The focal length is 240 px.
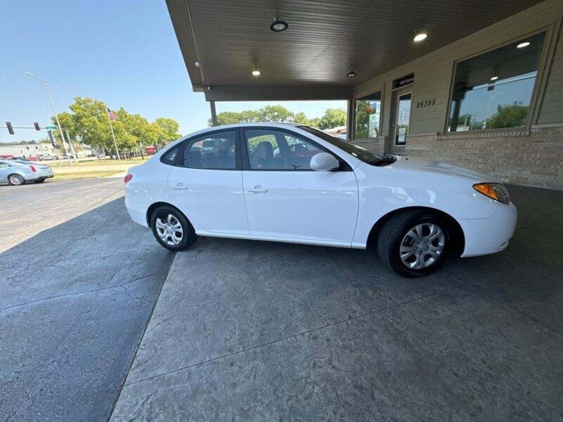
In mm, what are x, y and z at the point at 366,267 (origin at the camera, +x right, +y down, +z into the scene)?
(943, 631, 2682)

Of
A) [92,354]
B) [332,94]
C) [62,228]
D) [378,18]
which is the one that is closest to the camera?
[92,354]

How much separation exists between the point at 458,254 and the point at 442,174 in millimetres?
814

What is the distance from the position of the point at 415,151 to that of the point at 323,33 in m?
5.19

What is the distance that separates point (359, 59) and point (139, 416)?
1013 centimetres

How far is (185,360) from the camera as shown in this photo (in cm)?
168

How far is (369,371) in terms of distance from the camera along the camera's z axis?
1520 mm

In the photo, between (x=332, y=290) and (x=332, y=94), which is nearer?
(x=332, y=290)

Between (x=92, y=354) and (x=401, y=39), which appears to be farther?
(x=401, y=39)

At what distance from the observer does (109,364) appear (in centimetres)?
169

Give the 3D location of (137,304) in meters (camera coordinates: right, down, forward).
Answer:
(-1.39, 0.91, 2.33)

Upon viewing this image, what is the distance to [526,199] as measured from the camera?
4762 mm

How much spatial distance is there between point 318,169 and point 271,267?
125 cm

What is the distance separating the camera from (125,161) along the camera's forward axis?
35188mm

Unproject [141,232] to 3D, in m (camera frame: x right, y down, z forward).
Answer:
(-2.49, 0.39, 4.29)

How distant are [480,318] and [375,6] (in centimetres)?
614

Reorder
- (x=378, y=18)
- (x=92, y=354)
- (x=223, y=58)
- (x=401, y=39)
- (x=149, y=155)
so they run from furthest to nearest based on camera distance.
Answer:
(x=149, y=155), (x=223, y=58), (x=401, y=39), (x=378, y=18), (x=92, y=354)

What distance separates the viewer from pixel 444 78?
745 cm

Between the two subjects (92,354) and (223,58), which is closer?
(92,354)

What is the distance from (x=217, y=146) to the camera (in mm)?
2912

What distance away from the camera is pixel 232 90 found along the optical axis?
11836mm

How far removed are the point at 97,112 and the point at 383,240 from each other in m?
42.9

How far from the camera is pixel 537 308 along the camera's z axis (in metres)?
1.95
